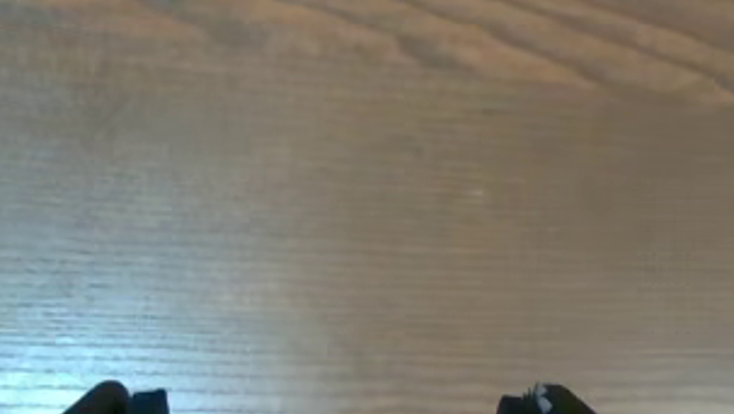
Between the surface at [604, 405] and the surface at [500, 83], the one more in the foreground is the surface at [500, 83].
Between the surface at [119, 315] and the surface at [536, 156], the greater distance from the camera belongs to the surface at [536, 156].
Taking depth into account, the surface at [119, 315] and the surface at [536, 156] are 7.7 inches apart.
